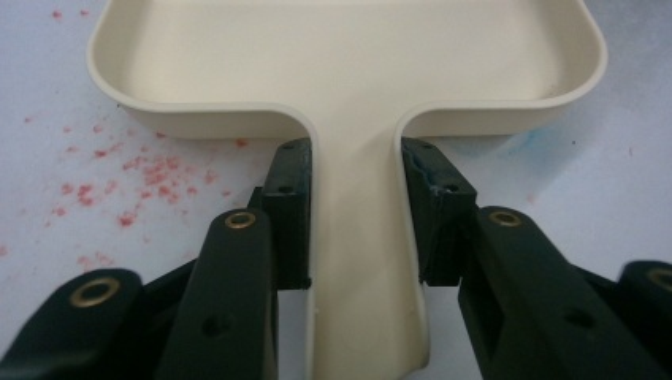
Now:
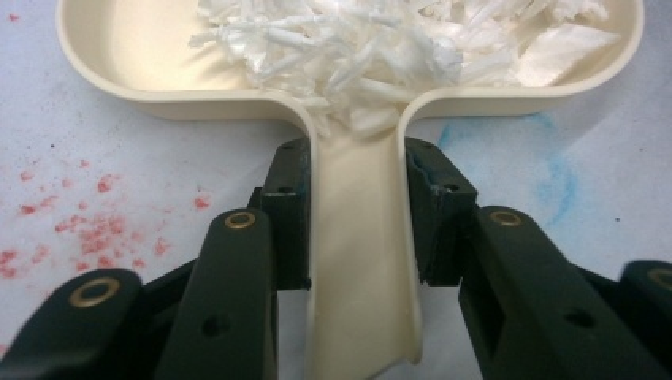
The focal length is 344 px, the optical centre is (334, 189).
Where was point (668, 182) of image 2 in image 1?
[609, 114]
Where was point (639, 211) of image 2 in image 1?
[590, 135]
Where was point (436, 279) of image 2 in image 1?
on the gripper
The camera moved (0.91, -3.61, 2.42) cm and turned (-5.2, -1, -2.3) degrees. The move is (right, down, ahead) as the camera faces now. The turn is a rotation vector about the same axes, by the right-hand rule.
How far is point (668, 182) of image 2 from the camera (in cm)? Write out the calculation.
Match in image 1: (609, 114)
Lens distortion: small
Without the rotation = (609, 114) rotated by (5.2, 1, 2.3) degrees = (629, 91)
Disparity in y = 91 - 182 = -91 px
Pixels from centre = 91 - 189 = -98 px
Depth = (focal length · move down - pixels from centre · move ahead) / disparity = (344 · (-3.61) - (-98) · 2.42) / (-91) = (-1241.84 - (-237.16)) / (-91) = -1004.68 / (-91) = 11.0 cm
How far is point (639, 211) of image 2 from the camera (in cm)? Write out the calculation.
Match in image 1: (590, 135)
Lens distortion: small
Without the rotation = (590, 135) rotated by (5.2, 1, 2.3) degrees = (607, 112)
Disparity in y = 112 - 211 = -99 px
Pixels from centre = 112 - 189 = -77 px
Depth = (focal length · move down - pixels from centre · move ahead) / disparity = (344 · (-3.61) - (-77) · 2.42) / (-99) = (-1241.84 - (-186.34)) / (-99) = -1055.5 / (-99) = 10.7 cm
